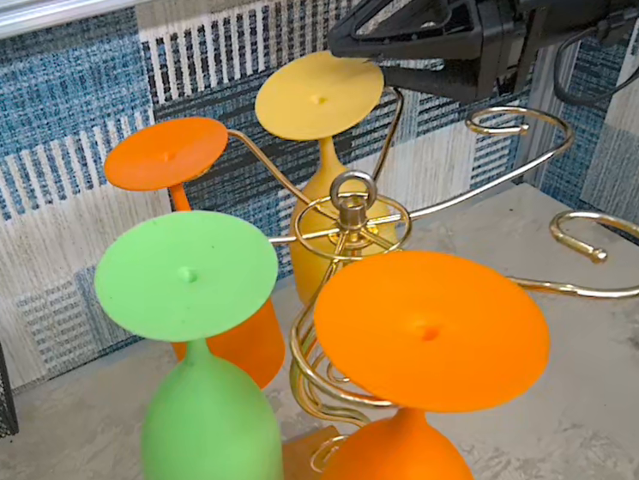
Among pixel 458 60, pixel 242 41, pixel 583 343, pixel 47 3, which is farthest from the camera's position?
pixel 583 343

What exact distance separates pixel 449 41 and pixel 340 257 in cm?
11.8

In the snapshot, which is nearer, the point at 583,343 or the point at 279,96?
the point at 279,96

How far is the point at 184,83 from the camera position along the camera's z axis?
0.61 meters

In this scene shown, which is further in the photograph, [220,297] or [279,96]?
[279,96]

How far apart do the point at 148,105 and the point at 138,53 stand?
4.8 centimetres

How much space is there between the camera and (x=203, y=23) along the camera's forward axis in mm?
593

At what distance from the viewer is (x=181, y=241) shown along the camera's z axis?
24.7 centimetres

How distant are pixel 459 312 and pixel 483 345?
1.7 centimetres

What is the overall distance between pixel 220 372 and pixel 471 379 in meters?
0.13

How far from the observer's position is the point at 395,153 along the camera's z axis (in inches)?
32.68

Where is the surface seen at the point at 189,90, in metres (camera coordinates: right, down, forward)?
(-0.142, -0.144, 0.617)

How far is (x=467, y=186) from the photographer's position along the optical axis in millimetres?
940

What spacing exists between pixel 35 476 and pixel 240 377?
38.6cm

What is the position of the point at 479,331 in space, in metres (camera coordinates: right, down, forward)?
(0.051, 0.030, 0.202)

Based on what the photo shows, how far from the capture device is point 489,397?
17.9cm

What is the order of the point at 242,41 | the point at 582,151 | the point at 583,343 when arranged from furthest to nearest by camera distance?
the point at 582,151 → the point at 583,343 → the point at 242,41

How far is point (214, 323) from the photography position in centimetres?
21.3

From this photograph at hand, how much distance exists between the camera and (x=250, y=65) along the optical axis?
646 mm

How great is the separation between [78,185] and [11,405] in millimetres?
223

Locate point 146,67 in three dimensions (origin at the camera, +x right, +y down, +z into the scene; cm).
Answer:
(-17.7, -15.8, 57.7)

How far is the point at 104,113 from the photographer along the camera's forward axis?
1.877 feet
